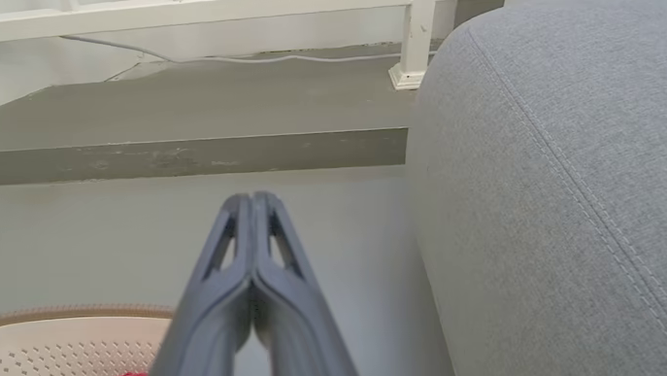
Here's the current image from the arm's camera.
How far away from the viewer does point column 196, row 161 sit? 31 in.
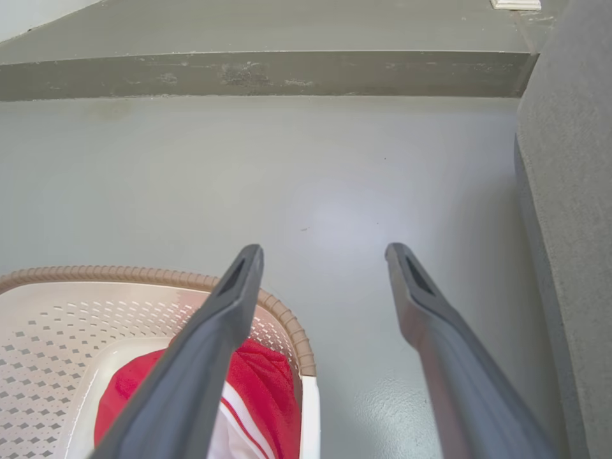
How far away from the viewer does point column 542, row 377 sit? 11 in.
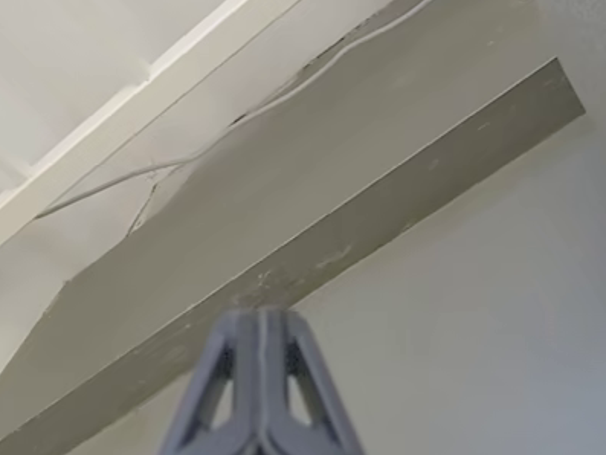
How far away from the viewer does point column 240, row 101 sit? 41 in.
